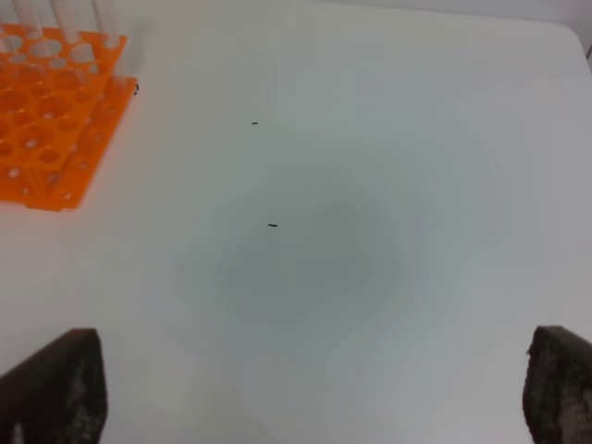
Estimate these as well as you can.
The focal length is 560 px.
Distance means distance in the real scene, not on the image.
Measured point to point, the spot at [69, 257] and the spot at [504, 300] are 325 mm apart.
The nearer to the camera, of the spot at [437, 185] and the spot at [517, 320], is the spot at [517, 320].
Along the camera's viewing axis, the spot at [140, 240] is 440 mm out.
